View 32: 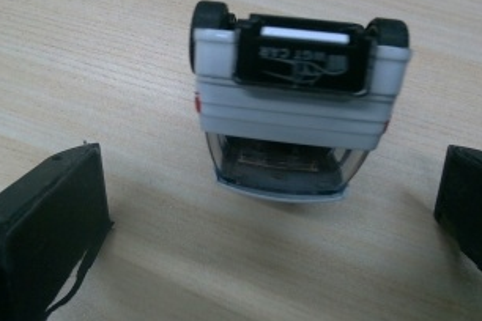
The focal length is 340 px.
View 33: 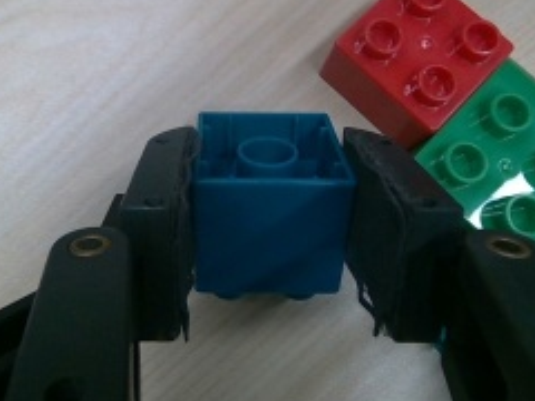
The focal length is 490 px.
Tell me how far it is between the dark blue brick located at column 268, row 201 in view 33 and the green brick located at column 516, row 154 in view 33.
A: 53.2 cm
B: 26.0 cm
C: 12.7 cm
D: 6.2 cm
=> D
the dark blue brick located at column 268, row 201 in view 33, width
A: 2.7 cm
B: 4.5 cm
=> A
